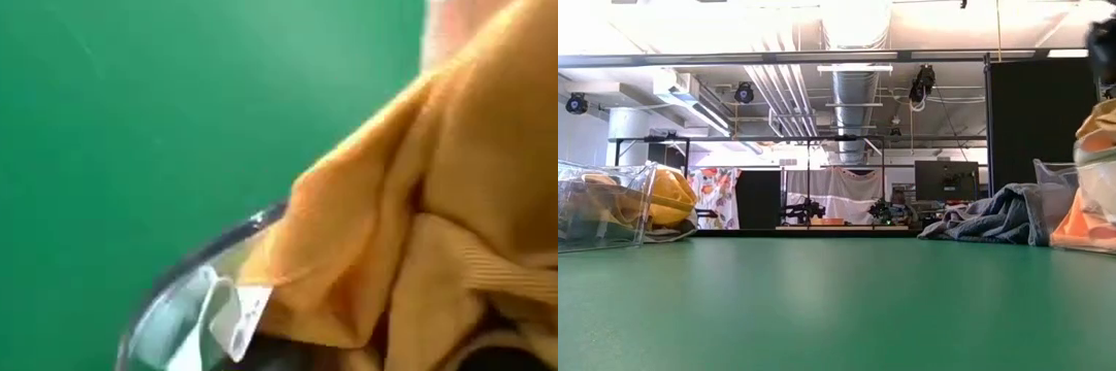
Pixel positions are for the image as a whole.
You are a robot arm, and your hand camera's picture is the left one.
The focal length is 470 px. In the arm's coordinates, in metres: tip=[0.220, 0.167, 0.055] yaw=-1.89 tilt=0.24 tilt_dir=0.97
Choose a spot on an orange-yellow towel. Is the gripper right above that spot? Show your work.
Orange-yellow towel: at (556, 205)
Where the gripper would land: (382, 328)
Gap right in the image ≈ 0.031 m
Gap up in the image ≈ 0.034 m
Image right, in the arm's axes = (cos(yaw), sin(yaw)) = (cos(-1.89), sin(-1.89)) = (-0.314, -0.949)
Image up, in the arm's axes = (-sin(yaw), cos(yaw)) = (0.949, -0.314)
Move = gap right × image right + gap up × image up = 0.031 × (-0.314, -0.949) + 0.034 × (0.949, -0.314) = (0.023, -0.040) m
New position = tip + move = (0.220, 0.167) + (0.023, -0.040) = (0.243, 0.127) m
Length of the move = √(0.023² + (-0.040)²) = 0.046 m
Lined up (within 0.02 m)? 0.046 ≥ 0.02, so no
